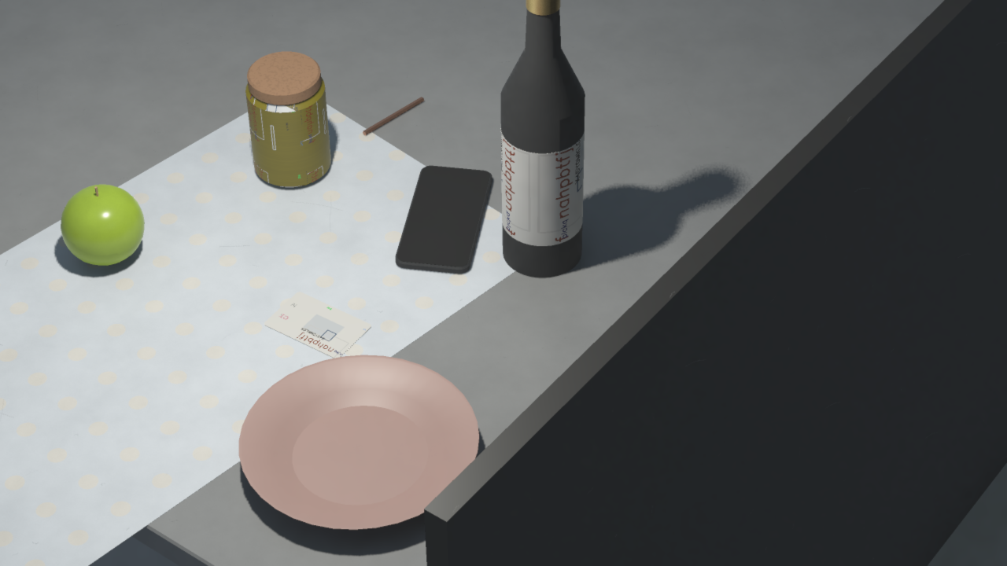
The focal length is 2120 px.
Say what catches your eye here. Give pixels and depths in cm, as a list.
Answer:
- jar (288, 119): 203.6 cm
- phone (444, 219): 204.9 cm

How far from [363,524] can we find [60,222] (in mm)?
473

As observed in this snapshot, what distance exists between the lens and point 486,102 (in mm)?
2201

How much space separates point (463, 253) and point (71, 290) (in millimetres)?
371

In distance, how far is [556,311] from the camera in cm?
196.3

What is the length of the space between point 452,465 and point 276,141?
1.402 ft

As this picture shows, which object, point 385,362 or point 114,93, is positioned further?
point 114,93

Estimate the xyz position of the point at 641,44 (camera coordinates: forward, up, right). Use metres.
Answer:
(2.275, 0.256, 0.148)

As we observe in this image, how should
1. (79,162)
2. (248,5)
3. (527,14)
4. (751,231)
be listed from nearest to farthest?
(751,231), (527,14), (79,162), (248,5)

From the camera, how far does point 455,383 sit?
6.217 ft

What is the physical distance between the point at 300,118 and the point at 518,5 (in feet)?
1.274

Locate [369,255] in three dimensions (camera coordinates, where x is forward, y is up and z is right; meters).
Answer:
(2.023, 0.026, -0.128)

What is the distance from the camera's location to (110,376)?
190.5 centimetres

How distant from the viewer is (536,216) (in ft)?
6.388

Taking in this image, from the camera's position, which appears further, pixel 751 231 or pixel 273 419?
pixel 273 419

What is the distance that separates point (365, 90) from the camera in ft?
7.277

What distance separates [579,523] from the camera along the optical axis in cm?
165.3

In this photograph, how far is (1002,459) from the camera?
8.990ft
